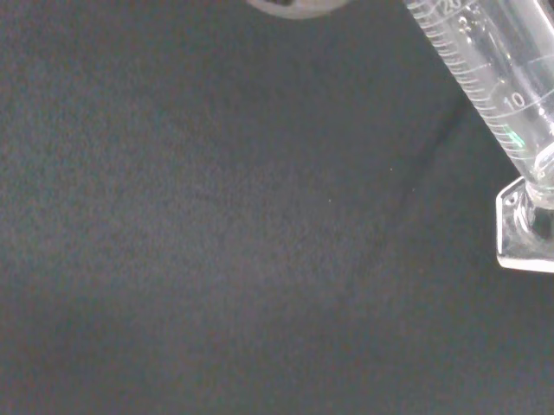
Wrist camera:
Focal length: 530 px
3D dist point (16, 390) to point (293, 401): 18.3 cm.
lens-to-point (16, 390) distance: 33.9 cm.
point (293, 401) camera range: 37.8 cm.
estimated depth of point (334, 178): 32.5 cm.
Distance (point (141, 310), point (334, 178)): 14.7 cm.
point (367, 36) distance from lens: 29.8 cm.
